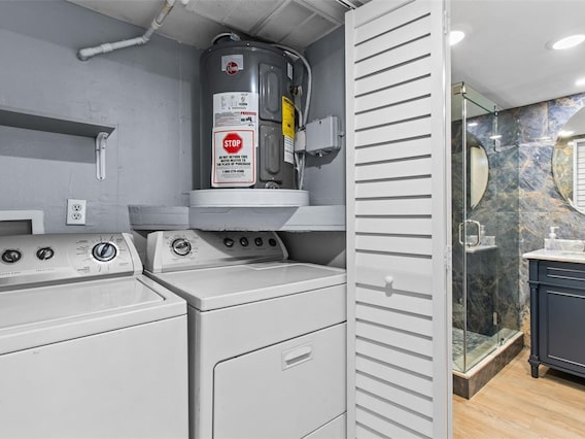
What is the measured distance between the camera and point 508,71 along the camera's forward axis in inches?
90.3

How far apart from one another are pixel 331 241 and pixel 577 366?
2132 millimetres

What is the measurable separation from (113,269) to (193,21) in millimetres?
1239

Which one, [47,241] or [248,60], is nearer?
[47,241]

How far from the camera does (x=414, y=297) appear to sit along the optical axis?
4.01ft

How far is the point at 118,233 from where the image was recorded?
1430 mm

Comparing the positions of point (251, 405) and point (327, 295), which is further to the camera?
point (327, 295)

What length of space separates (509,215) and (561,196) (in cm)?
42

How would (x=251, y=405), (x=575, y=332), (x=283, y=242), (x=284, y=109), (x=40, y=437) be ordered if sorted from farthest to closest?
1. (x=575, y=332)
2. (x=283, y=242)
3. (x=284, y=109)
4. (x=251, y=405)
5. (x=40, y=437)

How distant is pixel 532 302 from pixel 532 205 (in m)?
0.97

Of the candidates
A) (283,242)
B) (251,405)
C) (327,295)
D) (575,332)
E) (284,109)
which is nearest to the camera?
(251,405)

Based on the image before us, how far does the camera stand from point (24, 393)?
74 cm

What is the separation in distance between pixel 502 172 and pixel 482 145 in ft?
1.60

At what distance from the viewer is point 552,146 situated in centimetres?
289

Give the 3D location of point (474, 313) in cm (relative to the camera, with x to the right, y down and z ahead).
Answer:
(142, 74, 257)

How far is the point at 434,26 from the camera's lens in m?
1.15

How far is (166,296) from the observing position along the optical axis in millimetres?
1031

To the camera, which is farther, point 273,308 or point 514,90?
point 514,90

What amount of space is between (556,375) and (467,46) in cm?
250

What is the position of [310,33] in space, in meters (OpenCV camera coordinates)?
(0.09, -0.98, 1.73)

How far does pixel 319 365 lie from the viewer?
131 cm

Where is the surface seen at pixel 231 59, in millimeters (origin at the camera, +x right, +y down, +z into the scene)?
(-286, -747, 1523)

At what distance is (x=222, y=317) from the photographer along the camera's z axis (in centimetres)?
102
